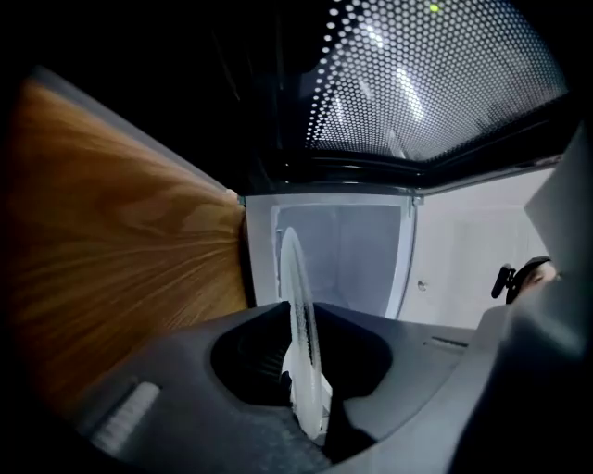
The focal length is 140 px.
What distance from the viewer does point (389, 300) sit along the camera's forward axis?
186mm

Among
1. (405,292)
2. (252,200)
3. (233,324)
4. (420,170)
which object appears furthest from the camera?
(405,292)

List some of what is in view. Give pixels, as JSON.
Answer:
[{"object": "turntable plate", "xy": [299, 305]}]

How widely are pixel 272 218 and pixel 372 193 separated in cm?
11.0

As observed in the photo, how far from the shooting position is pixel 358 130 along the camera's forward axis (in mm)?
61

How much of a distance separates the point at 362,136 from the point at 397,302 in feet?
0.797

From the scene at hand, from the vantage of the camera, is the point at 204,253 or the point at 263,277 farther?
the point at 263,277

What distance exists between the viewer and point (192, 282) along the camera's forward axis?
76 millimetres

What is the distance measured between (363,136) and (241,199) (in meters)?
0.115

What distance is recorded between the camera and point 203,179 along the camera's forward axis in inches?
3.45

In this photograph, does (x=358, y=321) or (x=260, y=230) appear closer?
(x=358, y=321)

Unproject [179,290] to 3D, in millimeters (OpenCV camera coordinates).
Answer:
(-67, 33, 63)

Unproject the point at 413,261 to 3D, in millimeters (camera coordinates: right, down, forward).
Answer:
(174, 42, 170)

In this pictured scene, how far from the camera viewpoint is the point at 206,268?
9.3cm

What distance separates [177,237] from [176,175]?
3.5 centimetres

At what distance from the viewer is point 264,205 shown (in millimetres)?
141

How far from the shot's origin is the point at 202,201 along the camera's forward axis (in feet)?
0.293

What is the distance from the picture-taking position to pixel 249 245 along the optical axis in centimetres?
15.1
